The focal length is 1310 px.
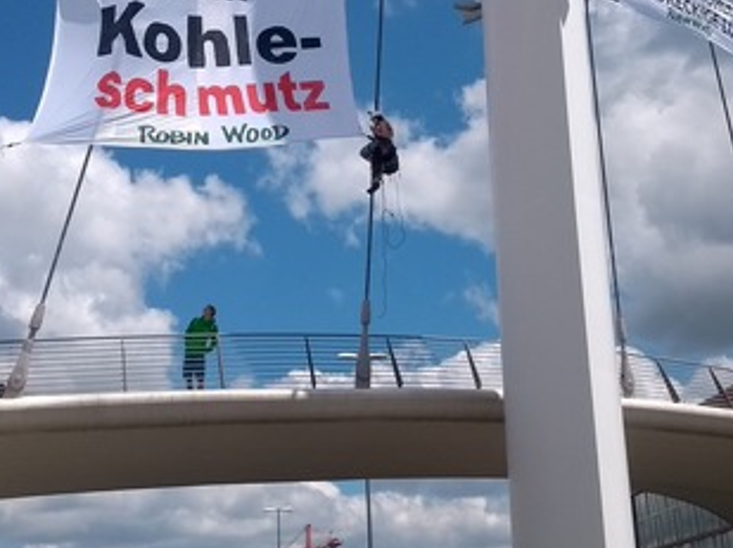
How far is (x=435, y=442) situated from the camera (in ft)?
86.6

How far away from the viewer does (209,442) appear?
81.7 ft

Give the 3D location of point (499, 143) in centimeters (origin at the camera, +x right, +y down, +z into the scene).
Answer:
(240, -237, 2353)

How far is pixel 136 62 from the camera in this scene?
20.7 metres

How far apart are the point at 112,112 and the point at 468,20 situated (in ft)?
28.9

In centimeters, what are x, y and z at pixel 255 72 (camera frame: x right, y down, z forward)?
(-181, -329, 2128)

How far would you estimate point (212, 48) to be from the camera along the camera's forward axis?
21.2 metres

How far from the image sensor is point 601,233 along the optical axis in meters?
22.7

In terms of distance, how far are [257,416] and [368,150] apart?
227 inches

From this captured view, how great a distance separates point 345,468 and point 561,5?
1110cm

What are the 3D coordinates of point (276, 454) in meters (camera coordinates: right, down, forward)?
(-1.78, 3.57, 26.47)

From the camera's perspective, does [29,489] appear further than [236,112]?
Yes

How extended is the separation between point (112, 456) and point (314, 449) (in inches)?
153

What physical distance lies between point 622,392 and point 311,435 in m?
5.94

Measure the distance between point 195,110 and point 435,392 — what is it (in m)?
6.86

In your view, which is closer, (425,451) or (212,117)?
(212,117)

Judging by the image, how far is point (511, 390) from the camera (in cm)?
2304

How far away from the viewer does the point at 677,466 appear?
95.9 ft

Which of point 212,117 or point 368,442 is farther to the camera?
point 368,442

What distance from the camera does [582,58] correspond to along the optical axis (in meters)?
23.9

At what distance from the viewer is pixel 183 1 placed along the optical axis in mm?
21355
